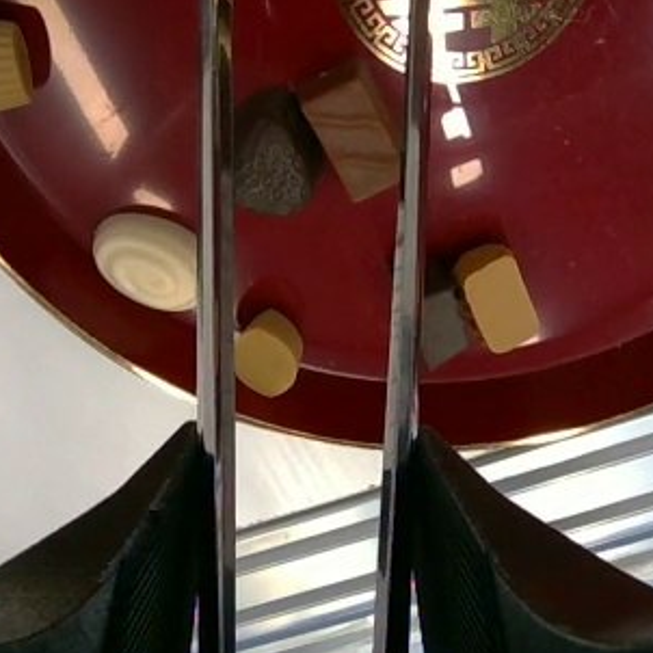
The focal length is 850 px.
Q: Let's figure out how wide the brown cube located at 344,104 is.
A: 2.0 cm
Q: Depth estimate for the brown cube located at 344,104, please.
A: 22.3 cm
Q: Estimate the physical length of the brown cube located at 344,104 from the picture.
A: 3.5 cm
